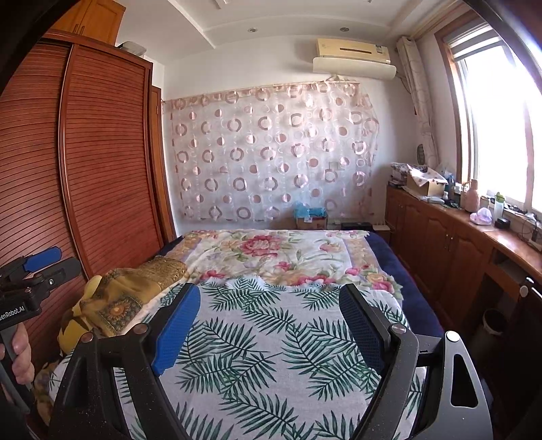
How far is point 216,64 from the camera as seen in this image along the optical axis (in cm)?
175.1

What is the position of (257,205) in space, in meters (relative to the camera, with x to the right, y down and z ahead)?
(-0.116, -0.285, 2.263)

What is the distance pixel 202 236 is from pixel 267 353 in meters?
1.258

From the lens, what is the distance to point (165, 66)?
1794 millimetres

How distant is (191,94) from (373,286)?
249.3 centimetres

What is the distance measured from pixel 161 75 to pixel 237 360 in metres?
2.891

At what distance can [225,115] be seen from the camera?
1.953 m

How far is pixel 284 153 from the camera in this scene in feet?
6.686

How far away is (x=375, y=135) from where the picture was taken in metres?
1.829

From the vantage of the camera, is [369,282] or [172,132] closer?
[369,282]

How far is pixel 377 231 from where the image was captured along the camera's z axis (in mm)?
1984

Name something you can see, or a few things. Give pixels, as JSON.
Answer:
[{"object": "bin", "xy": [495, 322]}]

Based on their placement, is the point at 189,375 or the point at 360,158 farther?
the point at 360,158

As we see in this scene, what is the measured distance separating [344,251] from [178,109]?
2286 mm

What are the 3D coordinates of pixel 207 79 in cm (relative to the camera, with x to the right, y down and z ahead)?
(-68.5, -170.8, 182.5)

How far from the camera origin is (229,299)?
47.5 centimetres

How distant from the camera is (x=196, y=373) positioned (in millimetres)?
280

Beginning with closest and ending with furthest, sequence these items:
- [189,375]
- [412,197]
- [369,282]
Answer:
[189,375] < [369,282] < [412,197]
